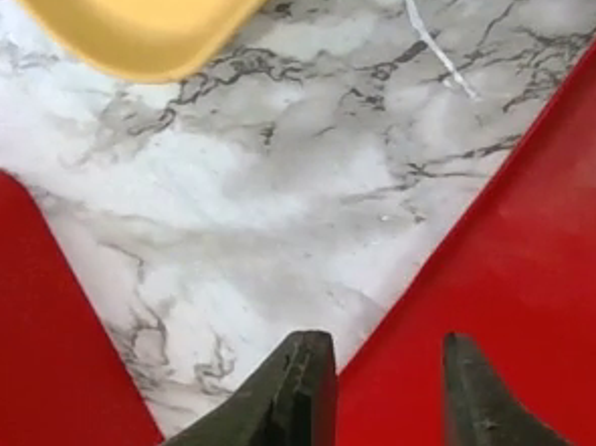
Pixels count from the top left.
Query: Does the camera see pixel [536, 235] at a greater distance than pixel [89, 338]?
Result: No
Query: Work out how far pixel [281, 410] is from pixel [89, 338]. Report lengths in centimetres. Reply in plain English.
Result: 22.6 centimetres
Query: How far from the camera would you say pixel [364, 384] is, in centimetres? Reply in plain English.
Result: Depth: 26.2 centimetres.
Query: Tell me how far into the scene pixel [281, 410] sits, measured from the camera. Report lengths in centimetres. Reply in plain English.
Result: About 10.6 centimetres.
